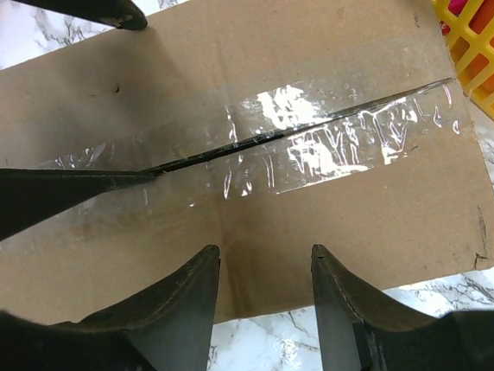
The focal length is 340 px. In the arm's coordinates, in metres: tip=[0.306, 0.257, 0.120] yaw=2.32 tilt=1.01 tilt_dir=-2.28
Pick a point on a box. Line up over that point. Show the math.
Box: pixel (219, 73)
Spot straight below the gripper: (265, 254)
Offset right in the image ~ -0.021 m
Offset up in the image ~ 0.086 m
Image right, in the arm's axes = (cos(yaw), sin(yaw)) = (cos(2.32), sin(2.32)) = (-0.681, 0.732)
Image up, in the arm's axes = (-sin(yaw), cos(yaw)) = (-0.732, -0.681)
Move = offset right * image right + offset up * image up = -0.021 * (-0.681, 0.732) + 0.086 * (-0.732, -0.681) = (-0.049, -0.074) m
Goal = tip + move = (0.306, 0.257) + (-0.049, -0.074) = (0.257, 0.183) m
Length of the move = sqrt((-0.049)**2 + (-0.074)**2) = 0.089 m
Lined up before moving (within 0.02 m)? 0.089 >= 0.02, so no
